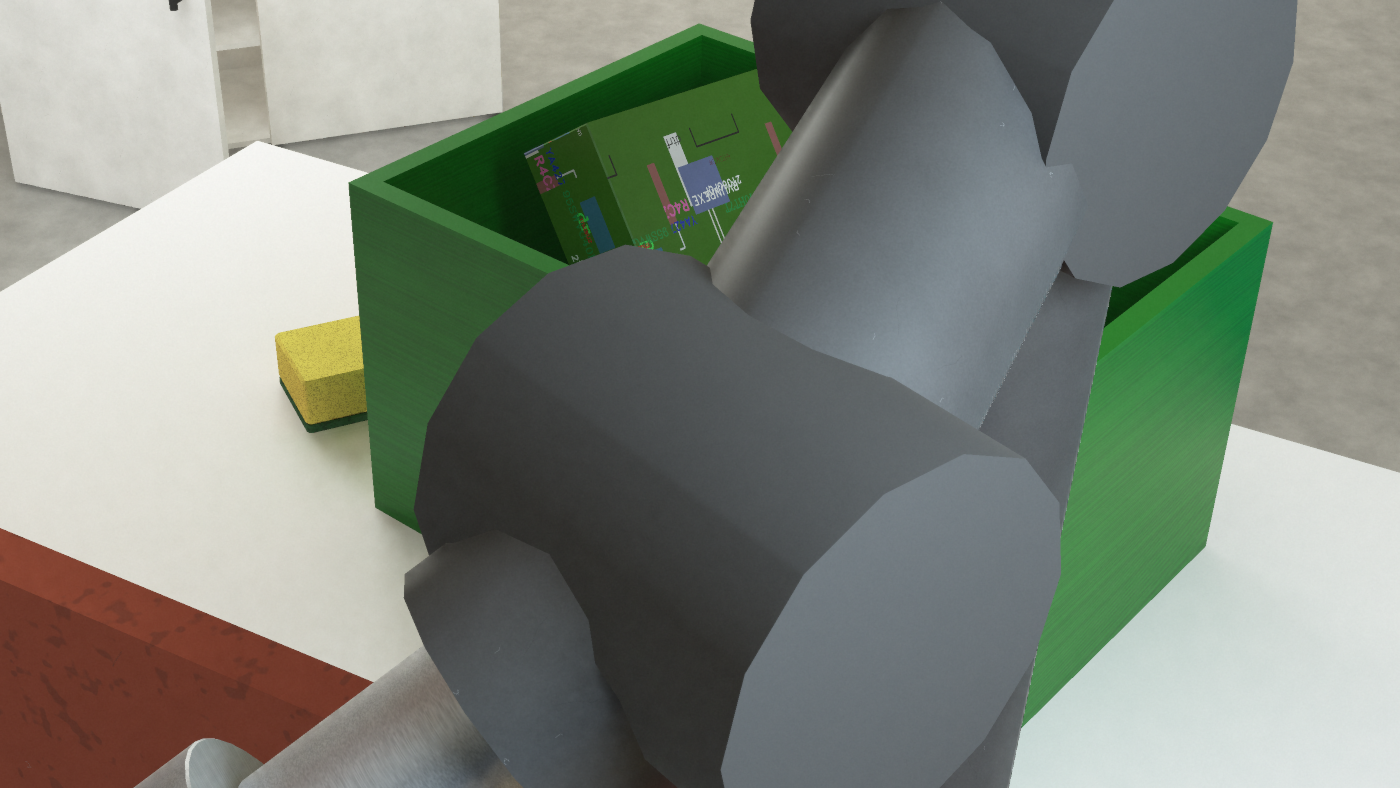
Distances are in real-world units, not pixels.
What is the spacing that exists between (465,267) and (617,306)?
57.0cm

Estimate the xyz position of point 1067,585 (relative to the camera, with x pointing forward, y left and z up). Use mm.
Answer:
(1017, -190, -99)

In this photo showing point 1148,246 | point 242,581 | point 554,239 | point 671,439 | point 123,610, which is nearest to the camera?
point 671,439

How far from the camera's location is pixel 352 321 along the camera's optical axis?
1.296 m

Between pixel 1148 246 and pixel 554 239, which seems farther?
pixel 554 239

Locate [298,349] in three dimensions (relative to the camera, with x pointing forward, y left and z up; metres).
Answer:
(1.266, 0.258, 0.029)

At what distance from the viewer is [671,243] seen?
1.082 metres

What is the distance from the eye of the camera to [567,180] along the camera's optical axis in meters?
1.079

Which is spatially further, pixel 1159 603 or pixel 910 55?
pixel 1159 603

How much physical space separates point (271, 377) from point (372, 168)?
5.764 feet

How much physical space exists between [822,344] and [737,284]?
0.106 ft

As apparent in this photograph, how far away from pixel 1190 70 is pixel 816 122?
0.108 metres

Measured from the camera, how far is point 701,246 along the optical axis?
3.602ft

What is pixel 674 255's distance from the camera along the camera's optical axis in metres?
0.513

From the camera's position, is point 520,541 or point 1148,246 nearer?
point 520,541

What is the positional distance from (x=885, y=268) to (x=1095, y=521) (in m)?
0.560

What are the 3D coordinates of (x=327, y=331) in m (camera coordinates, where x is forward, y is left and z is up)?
(1.285, 0.243, 0.041)

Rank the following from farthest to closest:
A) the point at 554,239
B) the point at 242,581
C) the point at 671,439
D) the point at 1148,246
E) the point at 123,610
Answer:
1. the point at 554,239
2. the point at 242,581
3. the point at 123,610
4. the point at 1148,246
5. the point at 671,439

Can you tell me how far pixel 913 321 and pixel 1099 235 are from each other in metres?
0.098

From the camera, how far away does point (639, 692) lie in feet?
1.433

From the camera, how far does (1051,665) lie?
104.3cm

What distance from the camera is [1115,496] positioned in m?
1.024

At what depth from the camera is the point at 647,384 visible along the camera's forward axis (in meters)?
0.455
